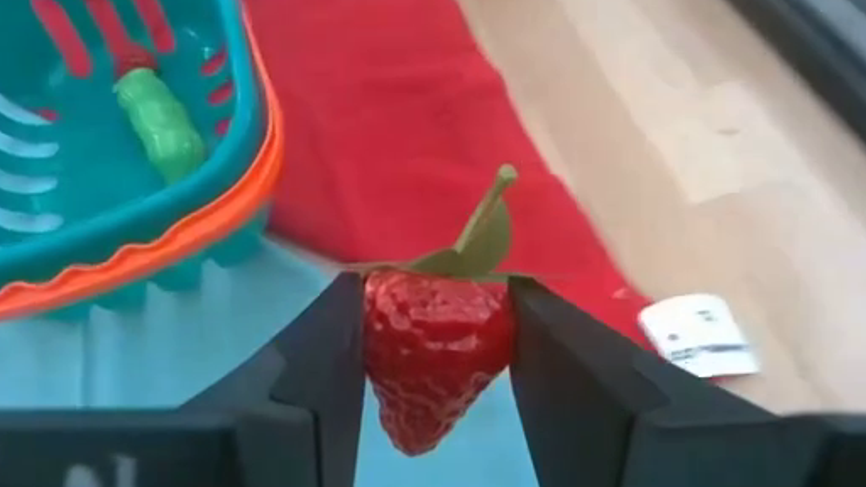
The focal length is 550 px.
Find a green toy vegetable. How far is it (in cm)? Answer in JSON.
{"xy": [159, 117], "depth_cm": 29.1}
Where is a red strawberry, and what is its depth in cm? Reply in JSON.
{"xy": [428, 347], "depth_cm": 9.5}
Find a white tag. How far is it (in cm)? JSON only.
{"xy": [701, 337], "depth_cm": 24.0}
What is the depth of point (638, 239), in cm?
26.9
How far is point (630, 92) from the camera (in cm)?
31.5
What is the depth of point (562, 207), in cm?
27.7
